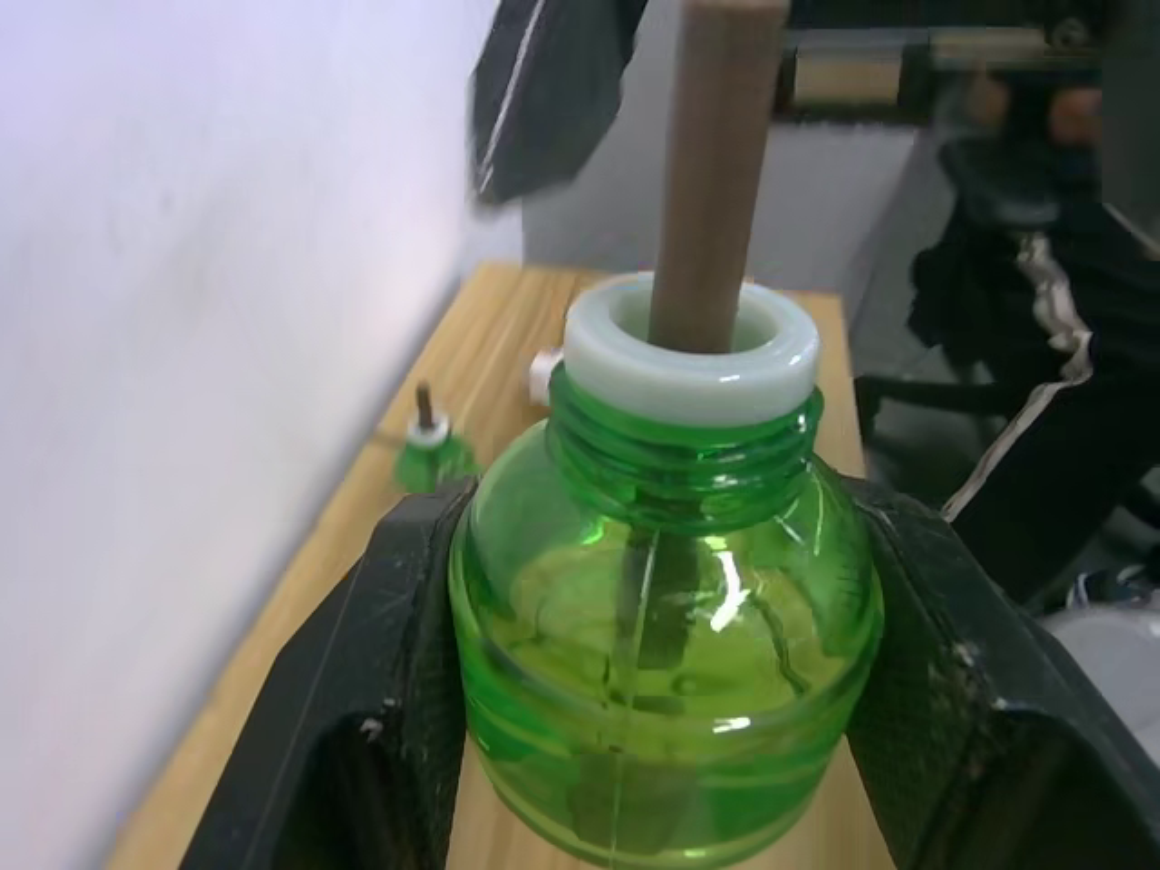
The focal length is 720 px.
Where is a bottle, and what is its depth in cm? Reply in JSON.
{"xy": [622, 698], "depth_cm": 6.3}
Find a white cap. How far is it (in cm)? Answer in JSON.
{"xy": [751, 385], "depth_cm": 5.9}
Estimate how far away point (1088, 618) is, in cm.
32.9
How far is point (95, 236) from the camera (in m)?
0.230
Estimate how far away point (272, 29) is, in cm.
30.8
